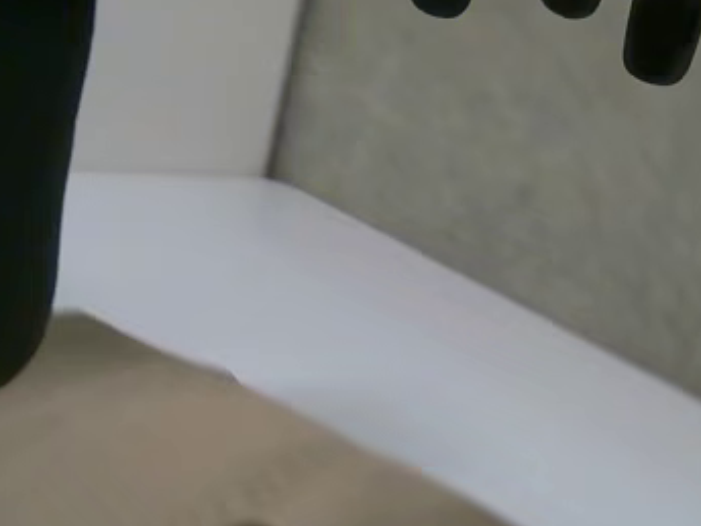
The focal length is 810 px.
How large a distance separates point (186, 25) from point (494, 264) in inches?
15.89

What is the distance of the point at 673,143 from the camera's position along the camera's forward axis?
64.5cm

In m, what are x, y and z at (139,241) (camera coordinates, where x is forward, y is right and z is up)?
(0.703, -0.178, 0.017)

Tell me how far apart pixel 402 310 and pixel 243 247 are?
0.16 meters

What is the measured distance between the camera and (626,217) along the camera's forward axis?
67.8 centimetres

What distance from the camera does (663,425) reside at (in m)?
0.57

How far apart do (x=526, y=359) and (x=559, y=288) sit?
0.12m

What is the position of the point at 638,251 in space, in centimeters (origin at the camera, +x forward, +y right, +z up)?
(67.1, 24.7, 0.9)

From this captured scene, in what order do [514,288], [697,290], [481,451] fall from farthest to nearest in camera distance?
[514,288]
[697,290]
[481,451]

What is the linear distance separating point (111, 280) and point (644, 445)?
40.7 centimetres

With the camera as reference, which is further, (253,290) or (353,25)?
(353,25)

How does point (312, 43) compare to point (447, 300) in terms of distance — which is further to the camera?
point (312, 43)

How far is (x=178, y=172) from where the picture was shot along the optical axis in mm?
918

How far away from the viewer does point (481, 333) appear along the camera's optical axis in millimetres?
674

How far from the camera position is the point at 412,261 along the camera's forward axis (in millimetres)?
810

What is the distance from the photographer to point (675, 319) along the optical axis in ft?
2.13

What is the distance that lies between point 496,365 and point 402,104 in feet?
1.15

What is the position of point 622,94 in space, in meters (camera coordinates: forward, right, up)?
(0.677, 0.233, 0.144)

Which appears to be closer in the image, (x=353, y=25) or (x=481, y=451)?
(x=481, y=451)

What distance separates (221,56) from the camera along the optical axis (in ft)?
2.96

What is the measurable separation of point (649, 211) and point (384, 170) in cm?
31.2

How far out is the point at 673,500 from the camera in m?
0.47

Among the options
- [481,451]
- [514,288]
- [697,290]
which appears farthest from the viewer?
[514,288]
